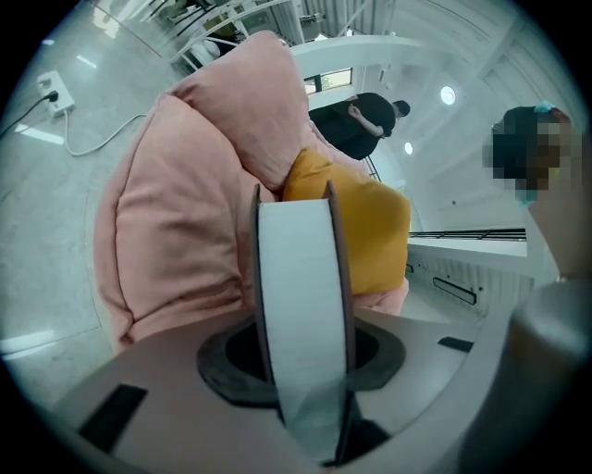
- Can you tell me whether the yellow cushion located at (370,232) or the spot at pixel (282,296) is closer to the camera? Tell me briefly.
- Going with the spot at pixel (282,296).
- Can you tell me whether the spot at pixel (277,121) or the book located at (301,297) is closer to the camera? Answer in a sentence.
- The book located at (301,297) is closest.
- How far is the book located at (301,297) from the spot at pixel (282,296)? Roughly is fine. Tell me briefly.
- 1cm or so.
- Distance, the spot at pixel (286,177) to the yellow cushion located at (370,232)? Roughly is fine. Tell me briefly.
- Best guess: 24cm.
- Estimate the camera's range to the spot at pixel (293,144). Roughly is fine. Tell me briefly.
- Looks like 23cm.
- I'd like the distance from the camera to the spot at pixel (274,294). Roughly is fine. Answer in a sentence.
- It's 7cm away.
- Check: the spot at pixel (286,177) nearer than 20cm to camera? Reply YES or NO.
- NO
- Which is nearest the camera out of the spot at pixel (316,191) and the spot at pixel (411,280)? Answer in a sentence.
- The spot at pixel (316,191) is the nearer one.
